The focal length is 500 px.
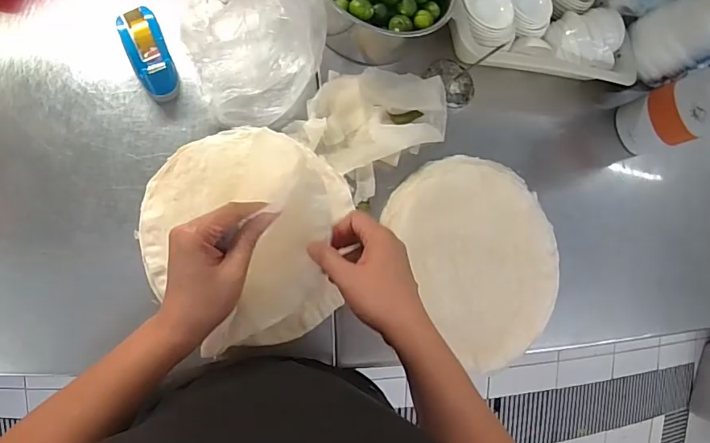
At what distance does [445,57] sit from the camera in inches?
26.48

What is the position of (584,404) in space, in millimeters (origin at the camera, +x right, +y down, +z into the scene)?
(1068, 727, 1923)

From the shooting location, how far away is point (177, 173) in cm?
55.0

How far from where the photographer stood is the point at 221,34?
54.4 cm

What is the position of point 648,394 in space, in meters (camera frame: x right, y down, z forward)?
(1.349, 0.654, 1.808)

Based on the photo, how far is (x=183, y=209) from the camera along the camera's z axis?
55.4cm

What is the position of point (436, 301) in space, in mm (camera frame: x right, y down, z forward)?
(102, 93, 595)

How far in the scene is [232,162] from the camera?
1.865 ft

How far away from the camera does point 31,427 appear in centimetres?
29.9

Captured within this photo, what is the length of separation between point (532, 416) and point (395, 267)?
5.610ft

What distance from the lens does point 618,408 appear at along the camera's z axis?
1809 millimetres

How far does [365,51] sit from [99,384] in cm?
50.4

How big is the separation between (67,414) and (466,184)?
50.9 cm

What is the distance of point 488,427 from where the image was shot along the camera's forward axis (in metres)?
0.38

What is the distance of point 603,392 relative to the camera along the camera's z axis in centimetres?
186.4
